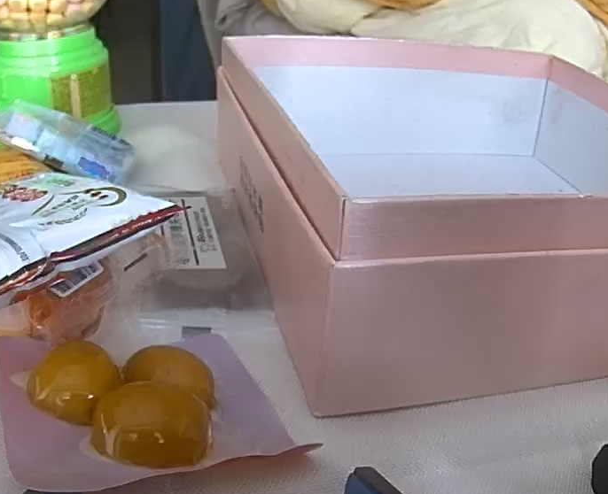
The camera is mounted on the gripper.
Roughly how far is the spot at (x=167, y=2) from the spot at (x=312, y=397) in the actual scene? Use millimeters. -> 1540 mm
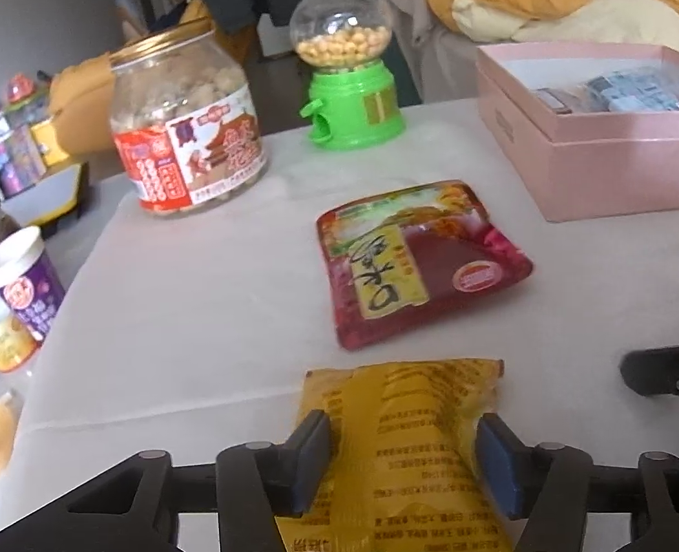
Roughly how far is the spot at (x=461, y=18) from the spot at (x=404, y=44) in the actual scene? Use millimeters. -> 484 mm
